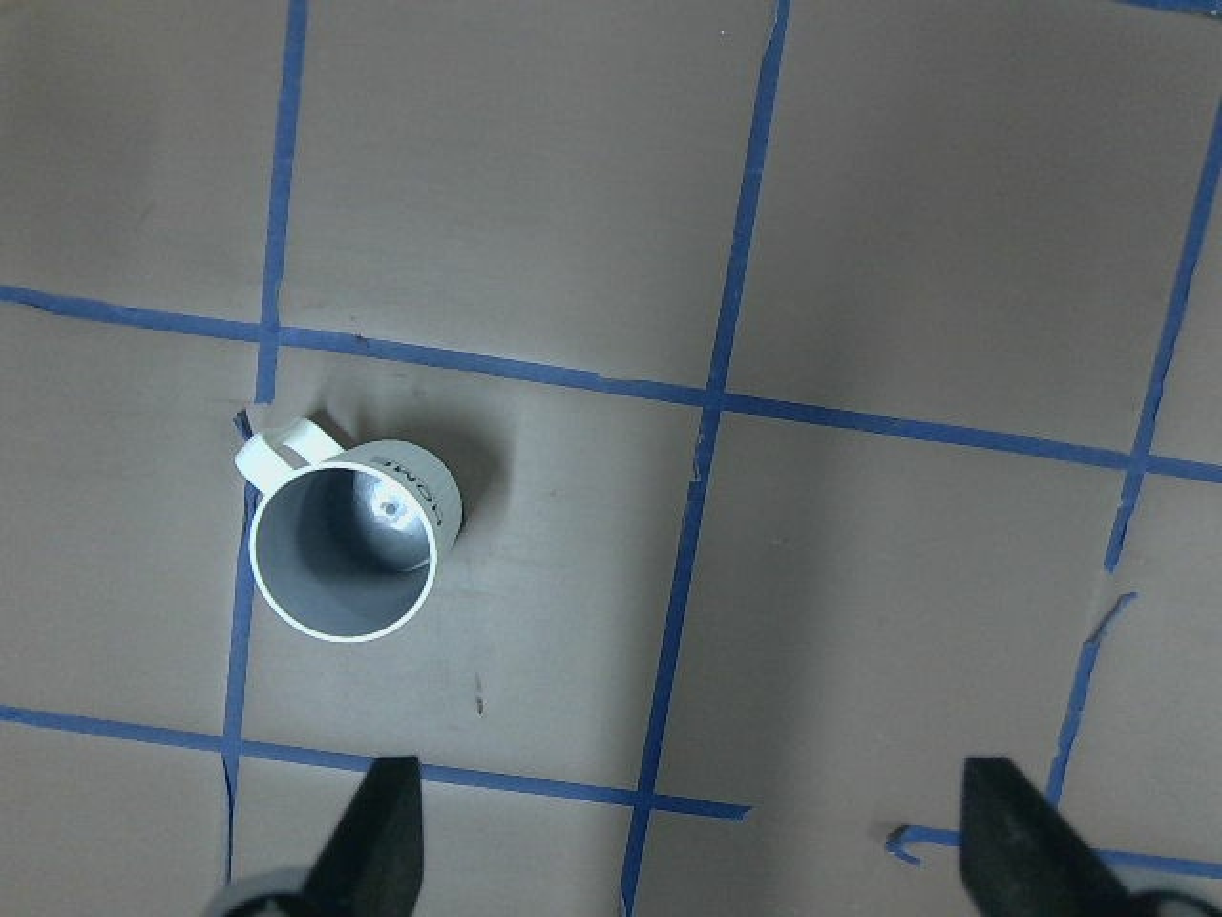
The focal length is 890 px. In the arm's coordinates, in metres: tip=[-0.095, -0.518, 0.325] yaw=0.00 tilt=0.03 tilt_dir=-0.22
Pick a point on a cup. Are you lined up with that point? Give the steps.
Cup: at (354, 530)
Spot straight below the gripper: (624, 493)
Gap right in the image ≈ -0.151 m
Gap up in the image ≈ -0.017 m
Image right, in the arm's axes = (cos(yaw), sin(yaw)) = (cos(0.00), sin(0.00)) = (1.000, 0.000)
Image up, in the arm's axes = (-sin(yaw), cos(yaw)) = (0.000, 1.000)
Move = gap right × image right + gap up × image up = -0.151 × (1.000, 0.000) + (-0.017) × (0.000, 1.000) = (-0.151, -0.017) m
New position = tip + move = (-0.095, -0.518) + (-0.151, -0.017) = (-0.246, -0.535) m
Length of the move = √((-0.151)² + (-0.017)²) = 0.152 m
Lined up (within 0.02 m)? 0.152 ≥ 0.02, so no
